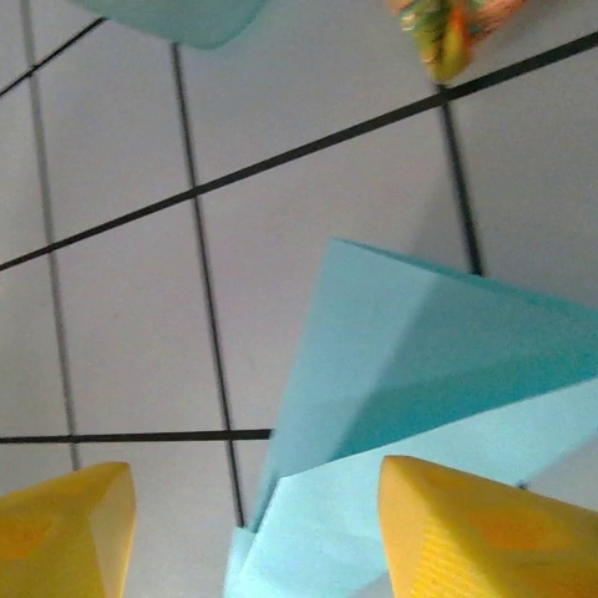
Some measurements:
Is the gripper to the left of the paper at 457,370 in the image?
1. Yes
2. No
1.
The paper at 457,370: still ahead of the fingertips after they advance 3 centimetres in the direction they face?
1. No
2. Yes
2.
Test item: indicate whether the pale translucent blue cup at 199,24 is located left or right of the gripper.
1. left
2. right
1.
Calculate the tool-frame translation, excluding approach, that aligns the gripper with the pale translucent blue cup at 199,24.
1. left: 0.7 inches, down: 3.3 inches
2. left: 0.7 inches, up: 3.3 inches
2.
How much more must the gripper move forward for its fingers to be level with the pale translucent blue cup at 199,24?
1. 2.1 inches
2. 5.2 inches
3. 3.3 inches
2.
